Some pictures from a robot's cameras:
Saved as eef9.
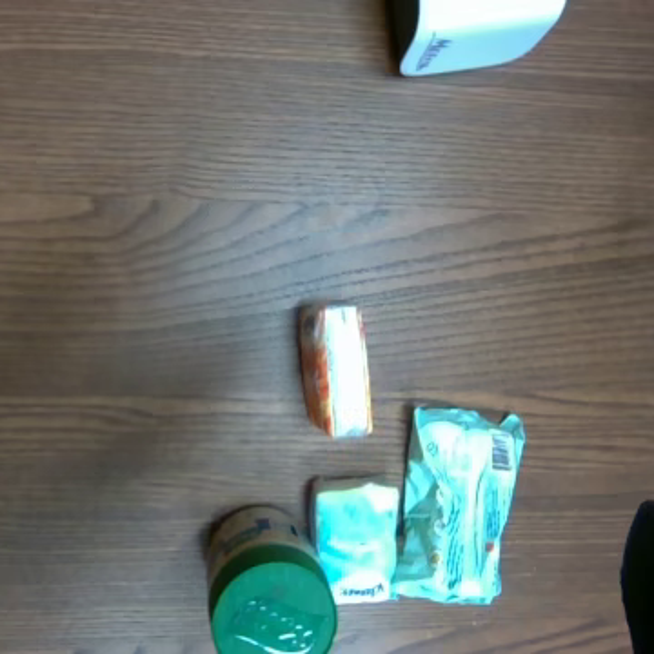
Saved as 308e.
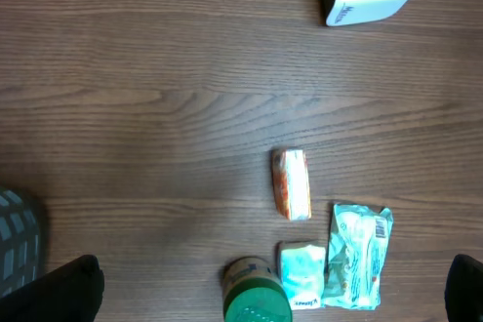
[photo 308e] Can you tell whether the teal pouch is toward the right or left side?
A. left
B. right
B.
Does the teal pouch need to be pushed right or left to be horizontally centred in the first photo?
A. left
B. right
A.
